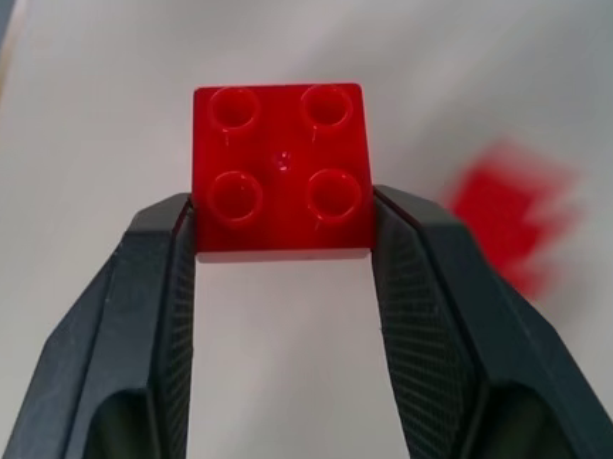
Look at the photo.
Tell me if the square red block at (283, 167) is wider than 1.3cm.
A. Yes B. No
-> A.
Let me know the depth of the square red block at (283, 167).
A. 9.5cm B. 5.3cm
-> A.
